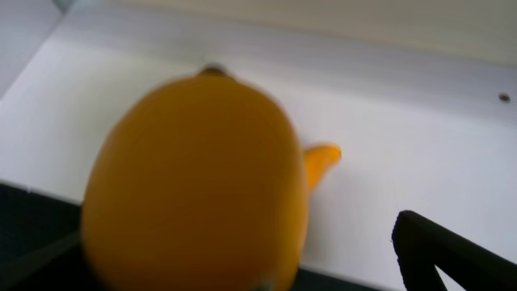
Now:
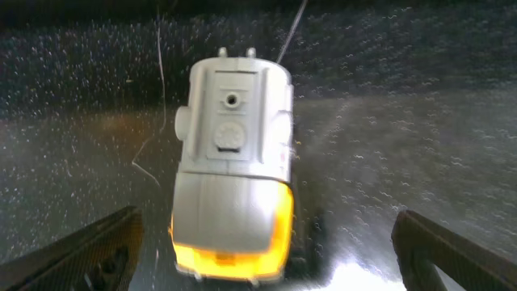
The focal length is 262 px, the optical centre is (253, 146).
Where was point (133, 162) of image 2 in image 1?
out of view
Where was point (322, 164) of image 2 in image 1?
out of view
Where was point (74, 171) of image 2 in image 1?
out of view
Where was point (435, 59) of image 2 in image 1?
out of view
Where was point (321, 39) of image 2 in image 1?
out of view
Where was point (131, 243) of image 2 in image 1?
on the gripper
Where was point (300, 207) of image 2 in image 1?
out of view
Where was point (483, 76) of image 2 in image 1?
out of view
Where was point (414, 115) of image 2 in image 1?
out of view
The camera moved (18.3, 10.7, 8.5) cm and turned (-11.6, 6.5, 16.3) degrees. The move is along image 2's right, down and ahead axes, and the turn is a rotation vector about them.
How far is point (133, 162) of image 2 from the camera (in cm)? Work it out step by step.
Match in image 1: out of view, so can't triangulate
Depth ≈ 16.8 cm
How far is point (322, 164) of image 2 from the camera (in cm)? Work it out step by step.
Match in image 1: out of view, so can't triangulate
Depth ≈ 16.8 cm
